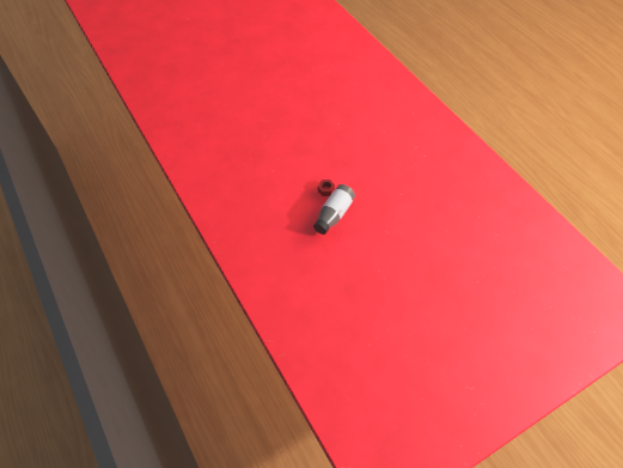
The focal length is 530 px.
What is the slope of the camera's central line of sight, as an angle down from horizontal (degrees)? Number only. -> 55
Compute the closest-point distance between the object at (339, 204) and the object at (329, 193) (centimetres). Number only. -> 0.8
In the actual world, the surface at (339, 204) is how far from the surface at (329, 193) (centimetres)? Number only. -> 6.5
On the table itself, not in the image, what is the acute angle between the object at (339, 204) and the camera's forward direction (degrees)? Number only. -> 32
